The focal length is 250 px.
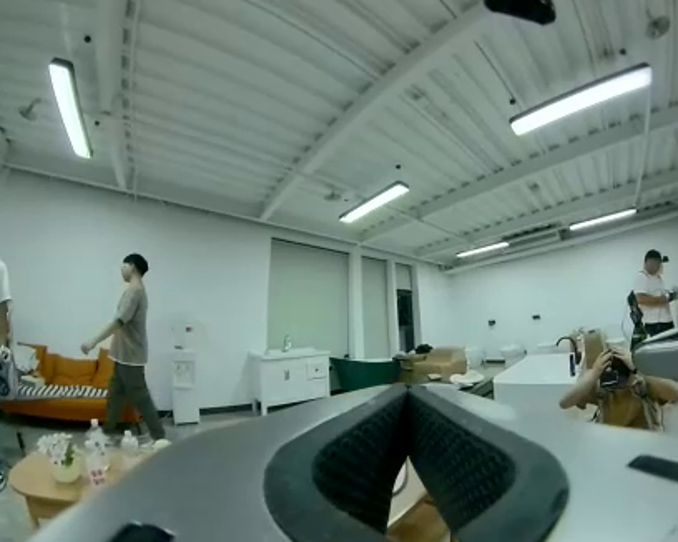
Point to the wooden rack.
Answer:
[426, 529]

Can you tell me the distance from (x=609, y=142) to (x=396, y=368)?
4.268 metres

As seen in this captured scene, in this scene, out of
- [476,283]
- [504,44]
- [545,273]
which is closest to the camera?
[504,44]

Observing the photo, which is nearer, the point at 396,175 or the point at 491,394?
the point at 491,394

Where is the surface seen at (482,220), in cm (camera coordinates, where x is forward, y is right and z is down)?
(377.3, 242.3, -88.4)

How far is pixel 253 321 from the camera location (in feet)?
11.403

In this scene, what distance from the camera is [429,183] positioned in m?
2.859

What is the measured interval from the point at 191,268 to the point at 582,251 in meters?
6.666

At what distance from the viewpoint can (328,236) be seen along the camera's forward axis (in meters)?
4.227

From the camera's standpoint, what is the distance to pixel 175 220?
313.4cm

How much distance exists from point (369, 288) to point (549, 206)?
3558 millimetres

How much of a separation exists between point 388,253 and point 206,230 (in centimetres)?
335.4

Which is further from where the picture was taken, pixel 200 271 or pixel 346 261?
pixel 346 261

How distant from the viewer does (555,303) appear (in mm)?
3881

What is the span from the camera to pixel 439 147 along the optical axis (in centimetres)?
219.2

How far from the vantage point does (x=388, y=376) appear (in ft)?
12.681

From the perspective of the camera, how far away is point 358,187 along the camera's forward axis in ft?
10.077

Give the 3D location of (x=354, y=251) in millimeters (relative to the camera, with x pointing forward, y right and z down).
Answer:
(4699, 286, -357)
